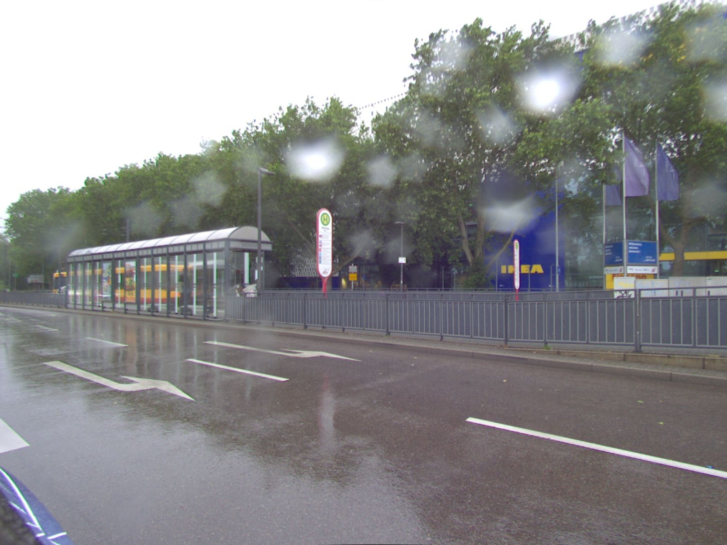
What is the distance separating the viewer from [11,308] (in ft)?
105

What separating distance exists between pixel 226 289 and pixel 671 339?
12.1 metres

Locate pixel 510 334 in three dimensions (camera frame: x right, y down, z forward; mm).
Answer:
(2672, 1089, 8104)

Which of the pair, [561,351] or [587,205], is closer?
[561,351]

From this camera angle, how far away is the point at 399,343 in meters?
9.32

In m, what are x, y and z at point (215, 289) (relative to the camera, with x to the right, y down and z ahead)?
(-4.91, 0.56, 15.30)

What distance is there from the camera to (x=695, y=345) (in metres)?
6.27

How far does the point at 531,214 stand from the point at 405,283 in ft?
86.0

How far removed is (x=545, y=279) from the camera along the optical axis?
56630 mm

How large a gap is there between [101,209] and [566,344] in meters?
72.5

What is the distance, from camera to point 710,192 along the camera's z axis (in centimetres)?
2977

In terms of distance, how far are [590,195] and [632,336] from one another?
1301 inches

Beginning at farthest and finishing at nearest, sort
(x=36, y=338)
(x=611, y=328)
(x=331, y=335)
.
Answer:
(x=36, y=338), (x=331, y=335), (x=611, y=328)

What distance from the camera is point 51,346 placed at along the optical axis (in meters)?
11.3

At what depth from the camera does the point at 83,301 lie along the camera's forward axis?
24.2 metres

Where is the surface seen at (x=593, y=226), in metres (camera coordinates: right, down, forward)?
(18.03, -3.47, 34.88)

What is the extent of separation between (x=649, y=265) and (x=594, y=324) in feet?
87.5

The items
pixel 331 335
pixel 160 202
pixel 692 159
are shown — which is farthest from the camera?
pixel 160 202

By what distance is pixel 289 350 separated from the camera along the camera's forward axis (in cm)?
1246

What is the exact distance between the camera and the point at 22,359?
926cm

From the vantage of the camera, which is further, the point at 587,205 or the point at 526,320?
the point at 587,205

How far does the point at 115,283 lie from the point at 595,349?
818 inches

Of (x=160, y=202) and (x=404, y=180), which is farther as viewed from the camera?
(x=160, y=202)
